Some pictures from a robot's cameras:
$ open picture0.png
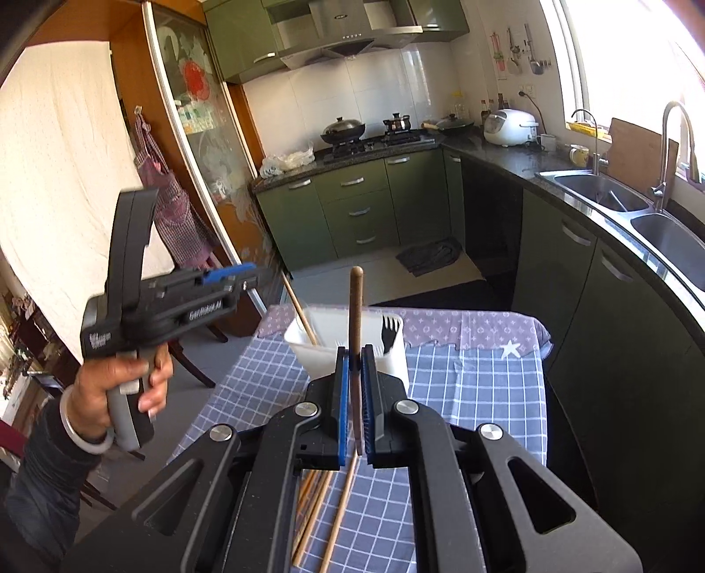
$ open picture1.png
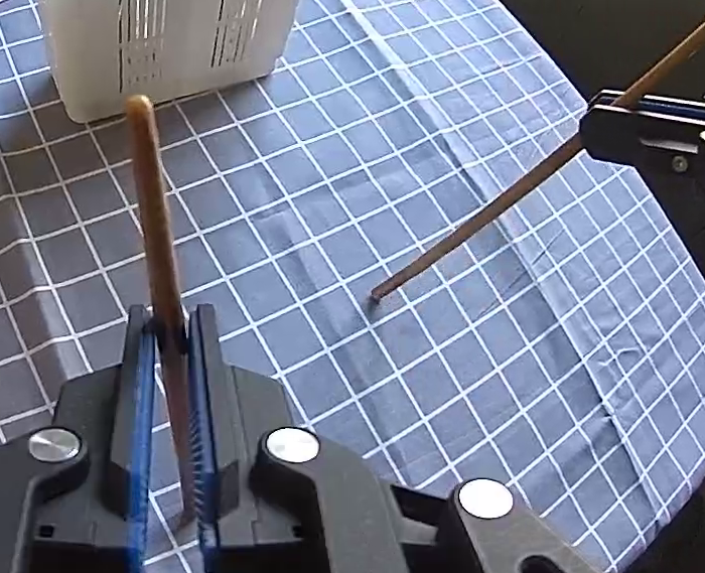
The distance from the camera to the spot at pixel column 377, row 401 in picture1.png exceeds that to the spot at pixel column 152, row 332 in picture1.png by 0.19 m.
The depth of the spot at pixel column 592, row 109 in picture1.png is 0.19 m.
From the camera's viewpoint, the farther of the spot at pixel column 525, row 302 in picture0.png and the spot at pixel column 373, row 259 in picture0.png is the spot at pixel column 373, row 259 in picture0.png.
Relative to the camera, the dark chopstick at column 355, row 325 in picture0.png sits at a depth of 0.11 m.
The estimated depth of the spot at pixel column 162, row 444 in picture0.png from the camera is 1.12 m.
